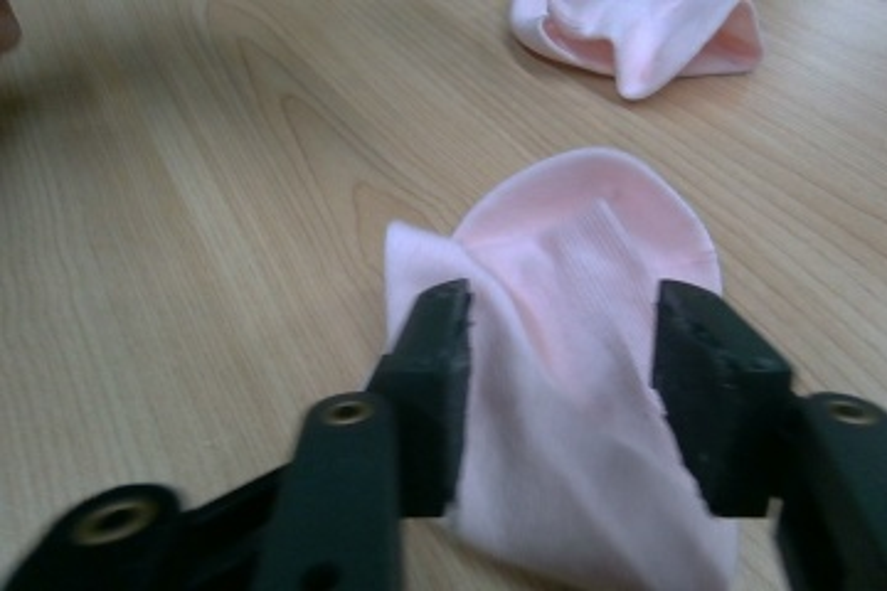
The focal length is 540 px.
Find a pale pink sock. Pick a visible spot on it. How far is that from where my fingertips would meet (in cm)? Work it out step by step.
Where the fingertips would meet: at (563, 326), depth: about 11.2 cm
Pale pink sock: at (646, 43), depth: about 20.0 cm
Forward = object depth - fingertip depth = 20.0 - 11.2 = 8.8 cm
Right of the fingertips: about 3.8 cm
Down from the fingertips: about -10.1 cm
Total distance = sqrt(forward^2 + right^2 + down^2) = sqrt(8.8^2 + 3.8^2 + (-10.1)^2) = 13.9 cm
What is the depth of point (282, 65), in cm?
20.8
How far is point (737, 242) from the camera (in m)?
0.157
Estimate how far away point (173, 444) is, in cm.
11.6
